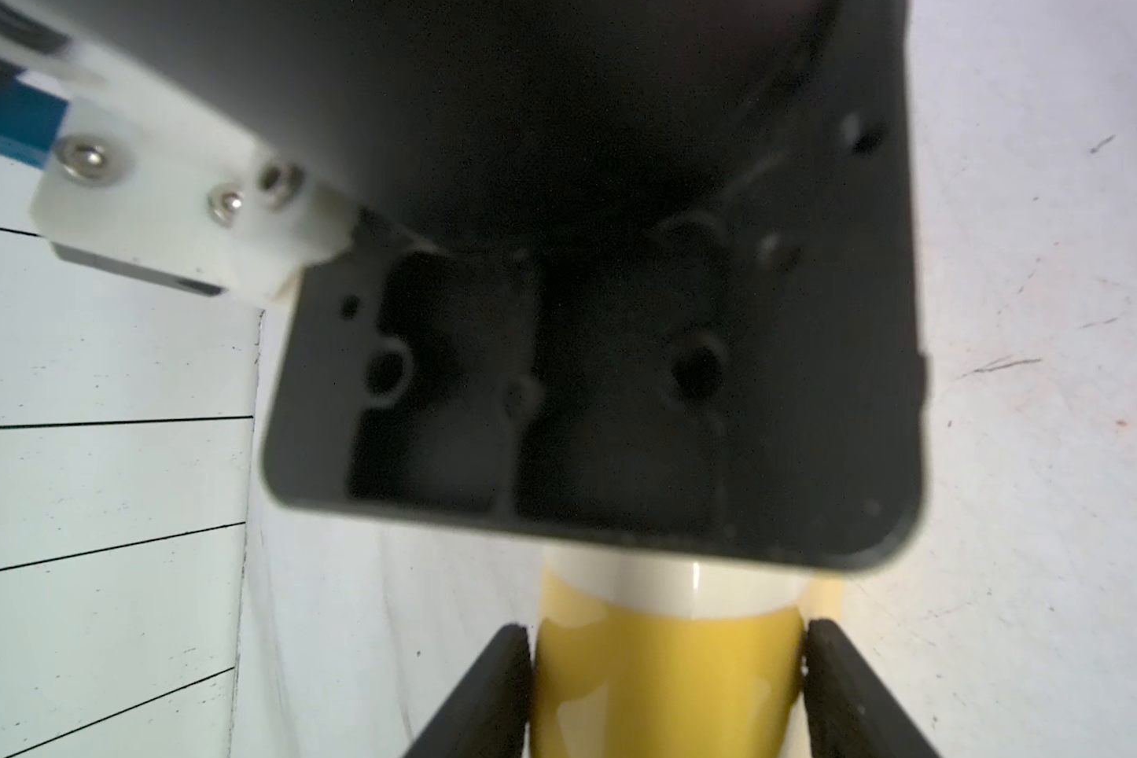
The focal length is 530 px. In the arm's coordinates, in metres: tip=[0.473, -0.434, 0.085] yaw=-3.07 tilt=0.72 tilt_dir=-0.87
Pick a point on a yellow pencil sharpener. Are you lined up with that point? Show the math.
Yellow pencil sharpener: pixel (667, 686)
Spot straight below the gripper: (637, 640)
Gap right in the image ≈ 0.014 m
Gap up in the image ≈ 0.004 m
Image right, in the arm's axes = (cos(yaw), sin(yaw)) = (cos(-3.07), sin(-3.07)) = (-0.997, -0.072)
Image up, in the arm's axes = (-sin(yaw), cos(yaw)) = (0.072, -0.997)
Move = gap right × image right + gap up × image up = 0.014 × (-0.997, -0.072) + 0.004 × (0.072, -0.997) = (-0.014, -0.005) m
New position = tip + move = (0.473, -0.434) + (-0.014, -0.005) = (0.459, -0.439) m
Length of the move = √((-0.014)² + (-0.005)²) = 0.015 m
Lined up (within 0.02 m)? 0.015 < 0.02, so yes
